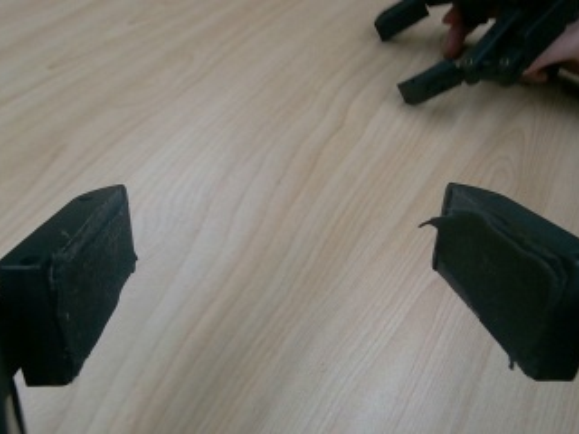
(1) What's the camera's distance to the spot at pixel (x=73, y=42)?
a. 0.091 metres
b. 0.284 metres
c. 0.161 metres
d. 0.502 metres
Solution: b
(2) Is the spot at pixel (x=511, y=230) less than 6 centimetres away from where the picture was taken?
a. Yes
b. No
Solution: b
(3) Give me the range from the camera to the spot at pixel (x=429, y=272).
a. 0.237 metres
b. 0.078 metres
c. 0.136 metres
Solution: a
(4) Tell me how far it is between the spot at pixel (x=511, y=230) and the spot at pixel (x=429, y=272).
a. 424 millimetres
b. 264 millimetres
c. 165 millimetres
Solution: c
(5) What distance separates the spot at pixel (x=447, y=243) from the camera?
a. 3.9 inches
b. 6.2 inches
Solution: a
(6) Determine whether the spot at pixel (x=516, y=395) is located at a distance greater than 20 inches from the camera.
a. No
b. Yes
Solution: a
